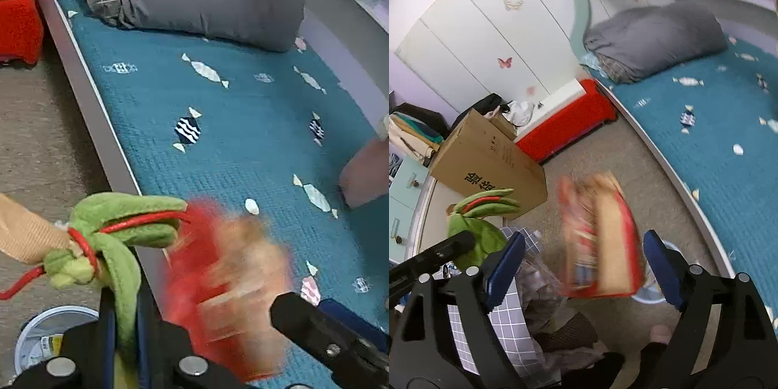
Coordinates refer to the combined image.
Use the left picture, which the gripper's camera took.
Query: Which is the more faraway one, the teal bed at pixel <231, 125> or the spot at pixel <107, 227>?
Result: The teal bed at pixel <231, 125>
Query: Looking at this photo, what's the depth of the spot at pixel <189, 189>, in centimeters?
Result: 77 centimeters
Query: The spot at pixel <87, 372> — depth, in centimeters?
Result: 7 centimeters
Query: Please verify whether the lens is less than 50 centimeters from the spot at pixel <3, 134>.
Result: No
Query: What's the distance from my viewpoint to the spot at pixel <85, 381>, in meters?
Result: 0.07 meters
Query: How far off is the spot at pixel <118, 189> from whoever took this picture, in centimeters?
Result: 83 centimeters
